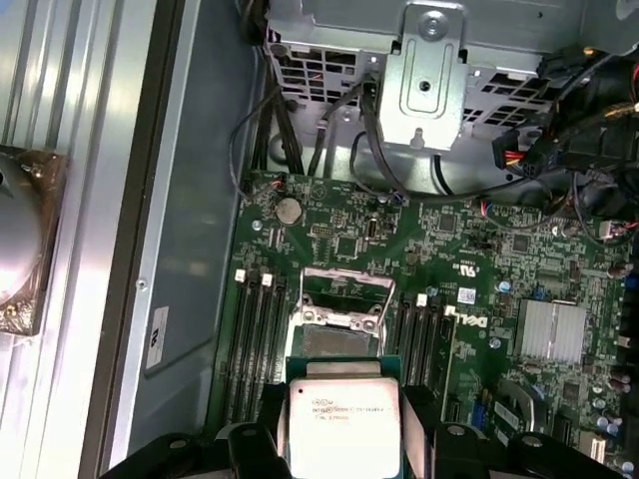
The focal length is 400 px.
Tell me which of pixel (189, 16) and pixel (336, 327) sits nearer to the lens.
pixel (189, 16)

Guess how far the cpu cover at (339, 319) is from the lens. [inches]
approximately 11.8 inches

Camera distance of pixel (331, 428) in inches?
approximately 5.7 inches

Report the depth value at pixel (215, 418). [inches]
approximately 12.0 inches

how far away is pixel (27, 80) from the camera in this shot
[inches]
approximately 13.9 inches

Please report the distance between the lens and pixel (527, 223). [inches]
approximately 12.0 inches

What is the depth value of pixel (348, 318) in inches?
approximately 11.7 inches

